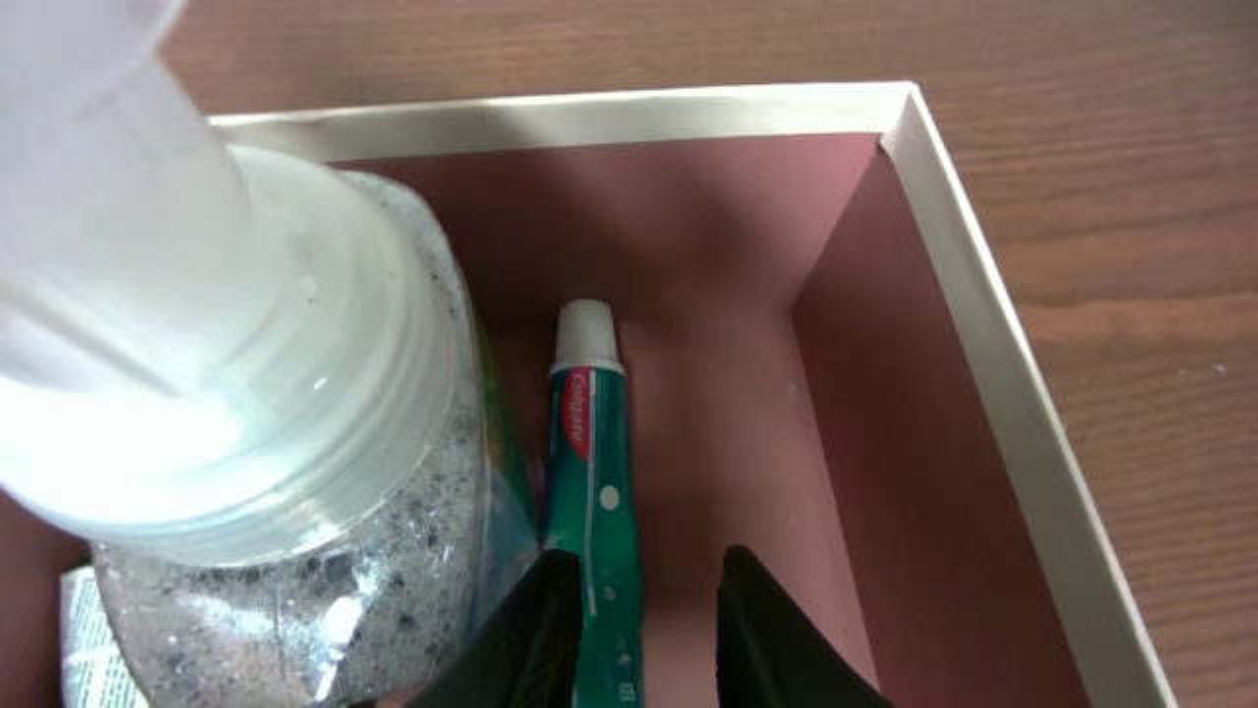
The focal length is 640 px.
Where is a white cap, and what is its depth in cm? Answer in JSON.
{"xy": [586, 331], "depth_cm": 17.9}
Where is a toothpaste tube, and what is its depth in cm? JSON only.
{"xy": [592, 528], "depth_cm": 15.7}
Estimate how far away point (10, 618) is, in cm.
12.7
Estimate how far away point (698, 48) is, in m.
0.255
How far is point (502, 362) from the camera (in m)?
0.190
